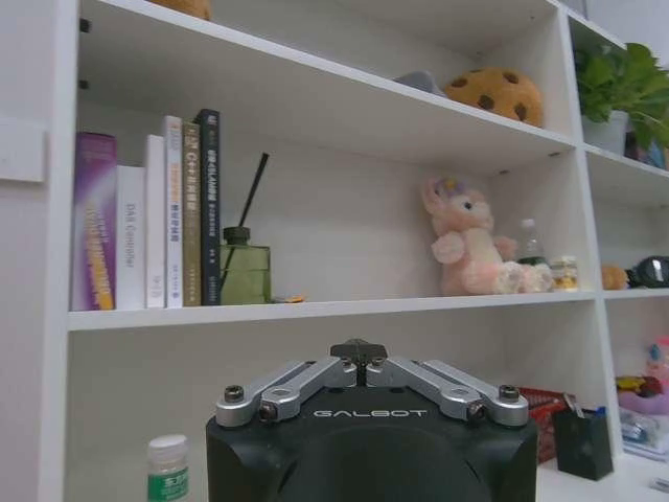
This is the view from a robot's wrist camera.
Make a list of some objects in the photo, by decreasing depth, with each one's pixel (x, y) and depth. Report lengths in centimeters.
green potted plant: [617, 88], 103.4 cm
clear plastic bottle: [530, 248], 96.5 cm
yellow spotted plush toy: [511, 94], 96.2 cm
red box: [543, 404], 95.3 cm
small glass jar: [564, 271], 90.3 cm
pink plush toy: [475, 261], 82.4 cm
black pen holder: [582, 445], 76.3 cm
green glass bottle: [246, 277], 60.4 cm
book: [208, 120], 53.6 cm
book: [172, 126], 51.2 cm
book: [191, 211], 51.0 cm
book: [155, 152], 49.5 cm
book: [130, 287], 46.8 cm
book: [95, 176], 46.5 cm
clear plastic bottle: [167, 481], 42.5 cm

